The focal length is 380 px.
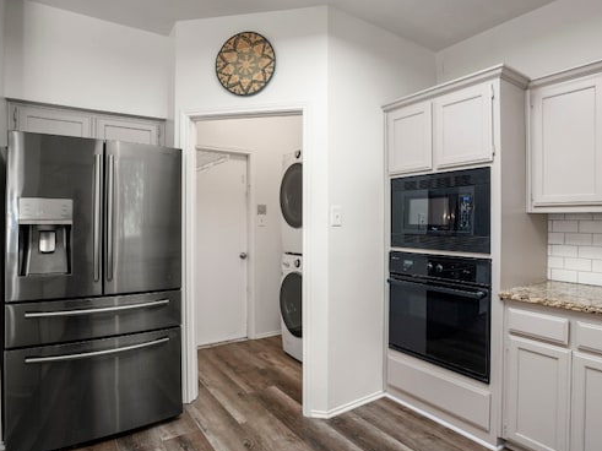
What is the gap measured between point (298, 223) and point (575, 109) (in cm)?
223

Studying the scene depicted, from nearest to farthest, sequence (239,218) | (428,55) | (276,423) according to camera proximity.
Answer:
(276,423)
(428,55)
(239,218)

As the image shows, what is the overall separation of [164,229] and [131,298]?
0.45 metres

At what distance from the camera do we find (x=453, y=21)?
2727 millimetres

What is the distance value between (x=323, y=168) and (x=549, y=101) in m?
1.42

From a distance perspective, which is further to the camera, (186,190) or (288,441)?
(186,190)

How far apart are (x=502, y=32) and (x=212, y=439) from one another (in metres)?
3.41

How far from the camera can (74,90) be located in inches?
109

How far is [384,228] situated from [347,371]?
3.47 feet

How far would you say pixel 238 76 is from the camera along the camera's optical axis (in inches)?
105

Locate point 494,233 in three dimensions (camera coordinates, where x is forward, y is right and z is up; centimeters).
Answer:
(216, 111, -5)

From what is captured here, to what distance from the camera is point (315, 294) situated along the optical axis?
259cm

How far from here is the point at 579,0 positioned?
2.33 metres

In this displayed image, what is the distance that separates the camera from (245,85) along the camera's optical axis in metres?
2.66

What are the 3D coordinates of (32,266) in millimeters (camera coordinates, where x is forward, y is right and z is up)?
(2183, -1477, -226)

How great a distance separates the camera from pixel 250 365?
3519 millimetres

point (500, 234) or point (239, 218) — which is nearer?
point (500, 234)

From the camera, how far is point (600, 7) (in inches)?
88.3

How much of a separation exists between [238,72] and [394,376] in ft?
7.98

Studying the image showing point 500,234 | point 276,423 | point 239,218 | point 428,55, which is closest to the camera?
point 500,234

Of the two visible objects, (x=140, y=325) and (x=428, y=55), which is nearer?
(x=140, y=325)

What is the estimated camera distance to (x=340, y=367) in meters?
2.64

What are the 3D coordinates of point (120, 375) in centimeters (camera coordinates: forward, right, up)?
(235, -107, -89)
